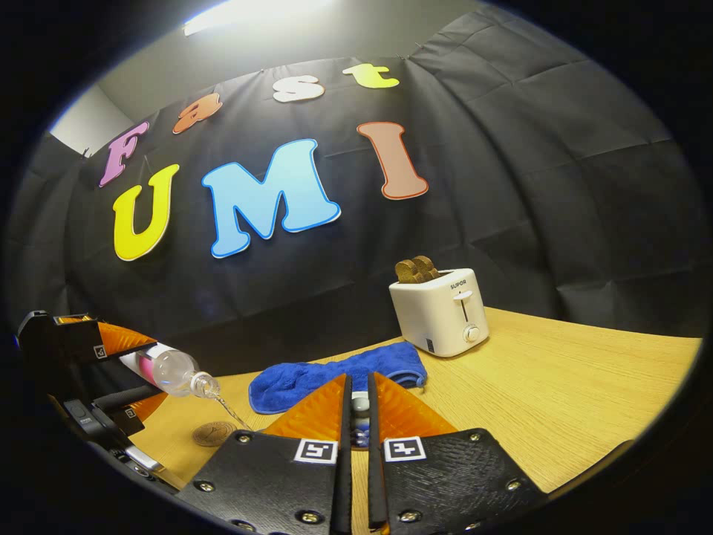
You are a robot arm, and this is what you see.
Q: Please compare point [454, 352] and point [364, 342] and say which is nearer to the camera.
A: point [454, 352]
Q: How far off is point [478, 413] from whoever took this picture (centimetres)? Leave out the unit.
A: 19.6
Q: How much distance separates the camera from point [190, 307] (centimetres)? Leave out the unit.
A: 50.7
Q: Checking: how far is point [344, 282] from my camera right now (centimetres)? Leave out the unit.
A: 57.6
